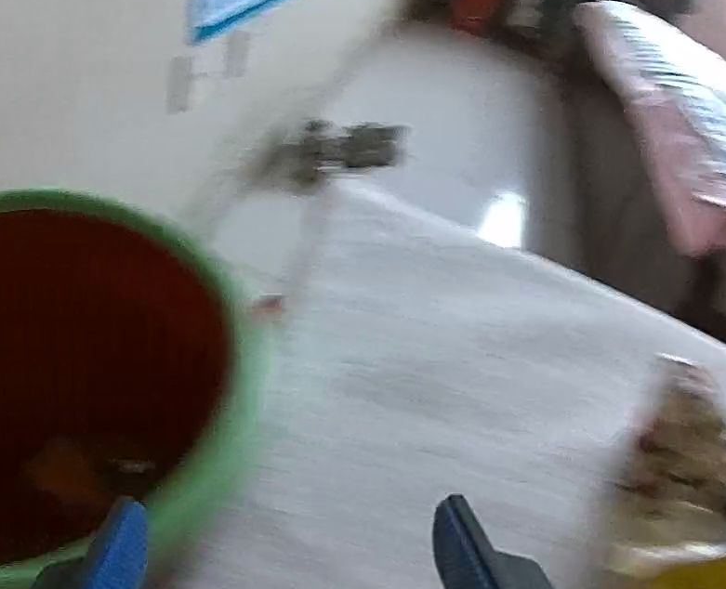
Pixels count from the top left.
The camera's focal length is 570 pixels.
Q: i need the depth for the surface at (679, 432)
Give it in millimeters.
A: 288 millimeters
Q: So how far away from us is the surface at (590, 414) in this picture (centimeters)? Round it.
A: 34 centimeters
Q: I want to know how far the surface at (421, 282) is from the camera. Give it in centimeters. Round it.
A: 38 centimeters
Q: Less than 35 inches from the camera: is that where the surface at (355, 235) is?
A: yes
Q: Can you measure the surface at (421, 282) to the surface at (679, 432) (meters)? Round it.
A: 0.19 meters
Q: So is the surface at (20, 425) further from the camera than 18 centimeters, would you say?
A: yes
